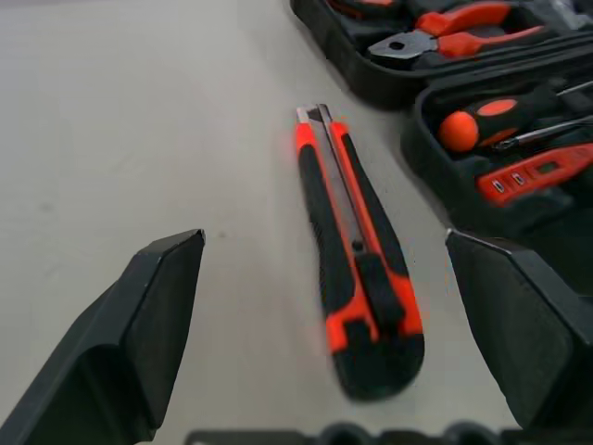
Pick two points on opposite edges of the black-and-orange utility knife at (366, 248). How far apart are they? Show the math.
Actual size ≈ 3.6 cm
Edge pixels: (319, 256), (399, 243)
Size in pixels = √((399 - 319)² + (256 - 243)²) = 81 px
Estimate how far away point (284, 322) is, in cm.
14.6
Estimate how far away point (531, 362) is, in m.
0.067
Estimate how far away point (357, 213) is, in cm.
17.0
